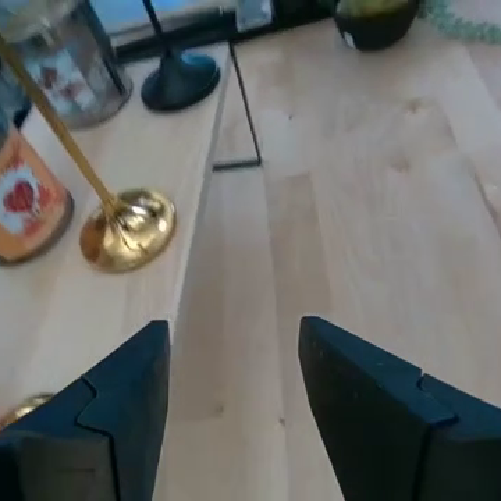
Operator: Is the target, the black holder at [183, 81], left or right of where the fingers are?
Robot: Relative to my fingers, the black holder at [183, 81] is on my left.
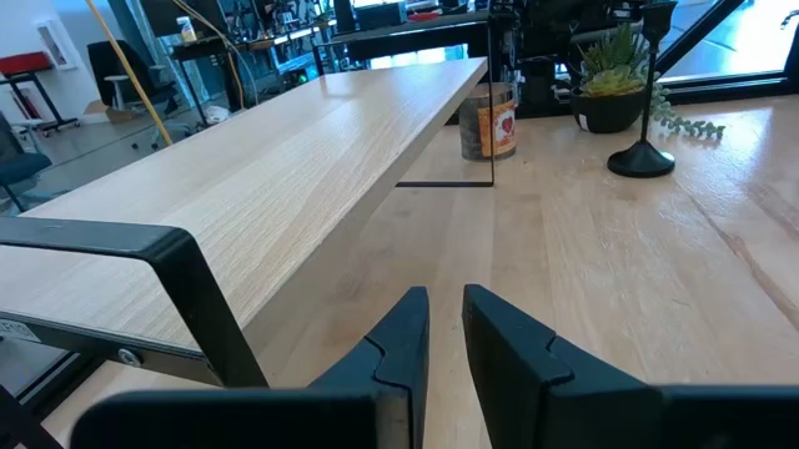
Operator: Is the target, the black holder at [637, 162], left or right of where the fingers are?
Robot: Relative to my fingers, the black holder at [637, 162] is on my right.
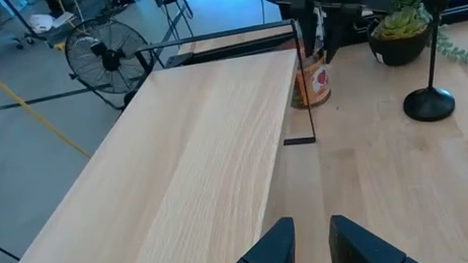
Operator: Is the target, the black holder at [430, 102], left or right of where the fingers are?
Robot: Relative to my fingers, the black holder at [430, 102] is on my right.
